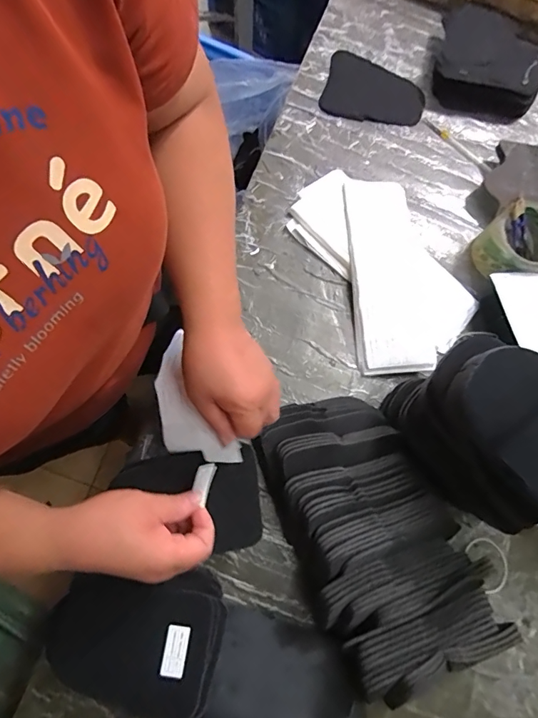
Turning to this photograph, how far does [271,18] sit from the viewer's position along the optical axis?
1.395 meters

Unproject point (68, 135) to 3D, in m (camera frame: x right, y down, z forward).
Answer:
(-0.097, -0.108, 0.207)

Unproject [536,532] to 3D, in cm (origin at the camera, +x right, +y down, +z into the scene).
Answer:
(31.8, 20.5, 50.7)

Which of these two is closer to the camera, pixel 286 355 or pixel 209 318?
pixel 209 318

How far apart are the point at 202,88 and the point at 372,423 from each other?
1.225 ft

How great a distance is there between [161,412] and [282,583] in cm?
23.9

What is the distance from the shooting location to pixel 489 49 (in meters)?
0.609

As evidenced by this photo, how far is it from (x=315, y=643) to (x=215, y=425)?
0.268 metres

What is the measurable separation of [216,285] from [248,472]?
201mm

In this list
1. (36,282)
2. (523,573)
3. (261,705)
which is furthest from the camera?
(523,573)

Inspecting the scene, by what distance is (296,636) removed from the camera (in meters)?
0.457

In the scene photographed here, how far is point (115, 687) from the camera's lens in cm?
39.7

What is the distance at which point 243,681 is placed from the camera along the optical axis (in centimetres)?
42.3

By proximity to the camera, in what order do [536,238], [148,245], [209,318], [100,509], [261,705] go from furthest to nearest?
[536,238], [261,705], [209,318], [100,509], [148,245]

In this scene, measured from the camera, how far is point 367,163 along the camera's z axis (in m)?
0.606

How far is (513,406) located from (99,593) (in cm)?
42.7

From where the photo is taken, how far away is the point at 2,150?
0.188 meters

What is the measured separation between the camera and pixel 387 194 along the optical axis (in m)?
0.589

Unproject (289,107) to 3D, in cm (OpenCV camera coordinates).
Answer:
(2.9, -35.9, 60.8)

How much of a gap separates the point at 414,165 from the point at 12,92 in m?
0.556

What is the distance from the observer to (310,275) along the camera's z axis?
56.3 centimetres

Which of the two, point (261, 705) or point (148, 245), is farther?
point (261, 705)

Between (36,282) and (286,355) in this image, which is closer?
(36,282)
